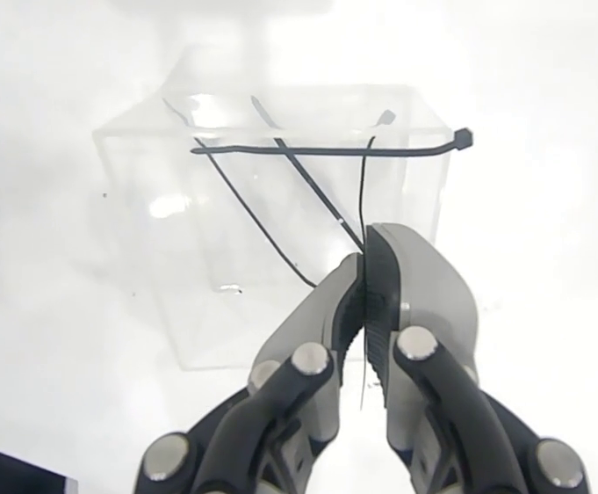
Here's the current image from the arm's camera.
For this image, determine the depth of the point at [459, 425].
Approximately 67 millimeters
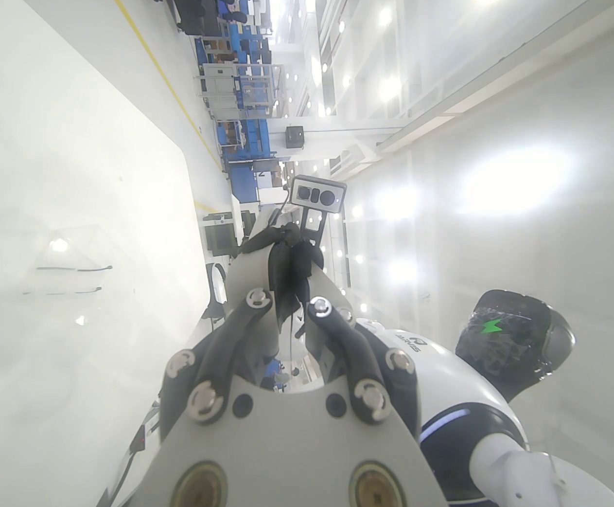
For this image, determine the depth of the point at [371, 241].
Approximately 5517 millimeters
